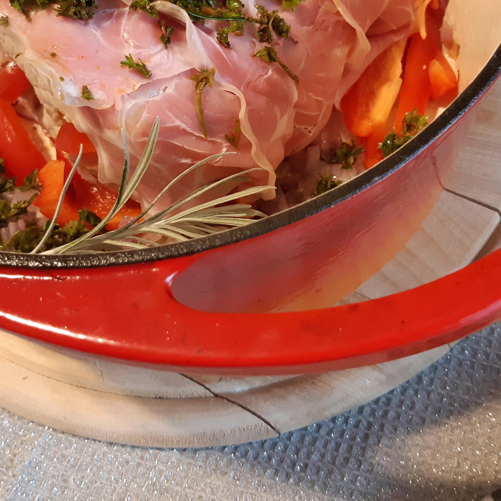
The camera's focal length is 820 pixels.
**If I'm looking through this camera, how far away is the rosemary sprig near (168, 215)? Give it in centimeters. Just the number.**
26.3

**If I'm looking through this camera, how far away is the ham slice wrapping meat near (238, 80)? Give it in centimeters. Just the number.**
28.8

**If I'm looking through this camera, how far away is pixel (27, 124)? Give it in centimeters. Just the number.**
33.5

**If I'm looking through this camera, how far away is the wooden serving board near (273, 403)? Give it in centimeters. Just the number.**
28.0

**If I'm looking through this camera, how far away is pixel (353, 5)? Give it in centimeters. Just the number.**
30.6

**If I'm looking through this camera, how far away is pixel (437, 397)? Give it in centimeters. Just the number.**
29.4

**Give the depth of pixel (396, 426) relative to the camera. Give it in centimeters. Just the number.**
29.0

